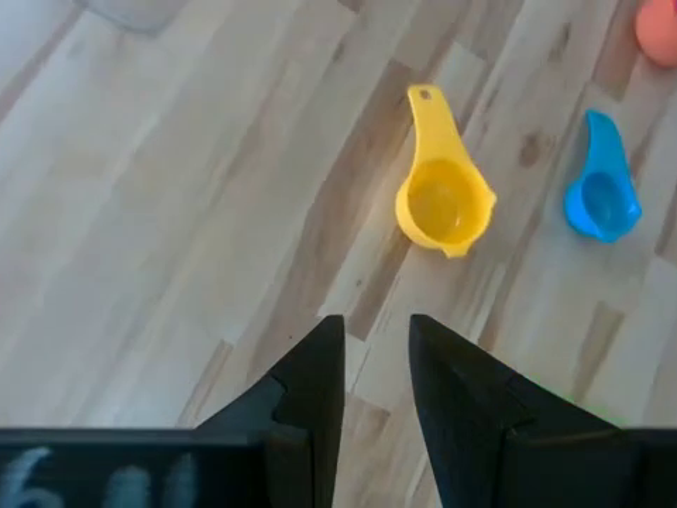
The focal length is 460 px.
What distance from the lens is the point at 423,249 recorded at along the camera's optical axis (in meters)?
0.384

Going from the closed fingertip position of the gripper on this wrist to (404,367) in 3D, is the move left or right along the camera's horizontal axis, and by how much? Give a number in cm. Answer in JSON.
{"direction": "right", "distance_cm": 4.2}

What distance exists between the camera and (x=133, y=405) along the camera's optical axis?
1.050ft

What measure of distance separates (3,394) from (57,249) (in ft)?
0.338

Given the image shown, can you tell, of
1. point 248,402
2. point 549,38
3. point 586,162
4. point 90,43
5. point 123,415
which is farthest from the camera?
point 549,38

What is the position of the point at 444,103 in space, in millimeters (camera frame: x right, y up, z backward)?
(88, 123, -376)

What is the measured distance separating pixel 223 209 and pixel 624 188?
34.9 cm

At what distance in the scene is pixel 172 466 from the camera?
0.036 m

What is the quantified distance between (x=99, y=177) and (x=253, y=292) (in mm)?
141

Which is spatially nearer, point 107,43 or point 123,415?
point 123,415

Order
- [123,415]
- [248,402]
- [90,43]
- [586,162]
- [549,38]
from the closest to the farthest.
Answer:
[248,402], [123,415], [90,43], [586,162], [549,38]

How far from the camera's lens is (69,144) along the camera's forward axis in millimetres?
334

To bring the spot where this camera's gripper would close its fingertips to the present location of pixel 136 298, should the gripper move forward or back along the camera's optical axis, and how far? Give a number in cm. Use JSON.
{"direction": "forward", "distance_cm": 22.1}

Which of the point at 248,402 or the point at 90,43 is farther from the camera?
the point at 90,43

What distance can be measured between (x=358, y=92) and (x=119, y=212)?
0.706 ft

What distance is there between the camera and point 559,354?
1.309ft

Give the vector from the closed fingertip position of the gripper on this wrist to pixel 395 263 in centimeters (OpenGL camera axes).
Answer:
(3.7, 1.3, -26.8)

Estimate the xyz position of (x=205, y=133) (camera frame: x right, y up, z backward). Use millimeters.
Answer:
(-104, 94, -357)

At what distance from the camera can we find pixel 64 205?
0.327m

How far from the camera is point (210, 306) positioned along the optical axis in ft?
1.117

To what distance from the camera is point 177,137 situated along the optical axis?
351mm

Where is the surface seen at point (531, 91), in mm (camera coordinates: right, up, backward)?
(181, 154, -429)

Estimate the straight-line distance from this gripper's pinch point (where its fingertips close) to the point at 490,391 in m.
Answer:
0.043

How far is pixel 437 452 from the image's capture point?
0.085m

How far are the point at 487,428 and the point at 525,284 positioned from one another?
0.367 m

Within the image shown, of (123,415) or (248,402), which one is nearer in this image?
(248,402)

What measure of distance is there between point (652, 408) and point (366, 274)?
29.7 centimetres
